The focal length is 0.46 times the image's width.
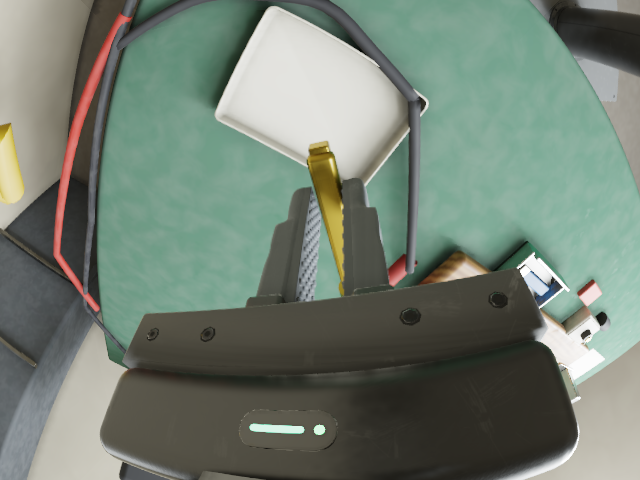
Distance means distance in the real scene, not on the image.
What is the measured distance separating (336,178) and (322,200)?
1.4 centimetres

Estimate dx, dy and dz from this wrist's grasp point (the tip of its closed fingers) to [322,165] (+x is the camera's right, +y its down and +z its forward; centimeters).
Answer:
(-0.5, -1.4, -1.6)

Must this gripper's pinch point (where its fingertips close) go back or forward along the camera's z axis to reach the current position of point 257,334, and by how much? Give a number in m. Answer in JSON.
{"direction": "back", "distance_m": 0.086}

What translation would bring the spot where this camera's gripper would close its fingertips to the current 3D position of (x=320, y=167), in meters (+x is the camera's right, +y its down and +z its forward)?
(-0.006, -0.013, -0.015)

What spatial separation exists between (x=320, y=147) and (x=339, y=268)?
0.075m

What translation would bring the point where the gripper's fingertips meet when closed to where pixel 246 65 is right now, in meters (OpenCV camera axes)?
(-0.097, -0.194, 0.161)

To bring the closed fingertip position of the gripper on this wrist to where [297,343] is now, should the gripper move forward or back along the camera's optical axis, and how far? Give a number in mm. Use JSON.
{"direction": "back", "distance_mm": 90}

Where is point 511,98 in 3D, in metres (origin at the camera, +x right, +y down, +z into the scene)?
(0.262, -0.194, 0.314)

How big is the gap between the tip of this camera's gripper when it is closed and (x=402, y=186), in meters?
0.293

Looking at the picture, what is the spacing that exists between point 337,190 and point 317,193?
1.0cm

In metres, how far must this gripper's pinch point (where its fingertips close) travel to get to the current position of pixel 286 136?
0.256

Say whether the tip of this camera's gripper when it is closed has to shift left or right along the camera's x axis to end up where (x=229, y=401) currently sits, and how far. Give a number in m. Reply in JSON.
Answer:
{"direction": "left", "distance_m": 0.025}

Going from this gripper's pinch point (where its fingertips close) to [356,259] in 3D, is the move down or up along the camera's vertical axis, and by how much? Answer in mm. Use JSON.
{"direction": "down", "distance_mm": 28}

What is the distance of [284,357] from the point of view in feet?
0.199

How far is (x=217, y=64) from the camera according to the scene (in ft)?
1.038

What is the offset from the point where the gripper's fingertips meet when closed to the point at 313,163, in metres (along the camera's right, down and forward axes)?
(-0.009, -0.015, -0.017)

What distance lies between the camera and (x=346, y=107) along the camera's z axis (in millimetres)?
346

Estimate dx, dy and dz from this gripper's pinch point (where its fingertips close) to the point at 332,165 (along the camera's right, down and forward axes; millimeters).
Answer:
(0, -14, -16)

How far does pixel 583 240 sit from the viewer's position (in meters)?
0.452

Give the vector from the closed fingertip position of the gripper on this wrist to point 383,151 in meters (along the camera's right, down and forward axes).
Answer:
(0.079, -0.097, 0.224)
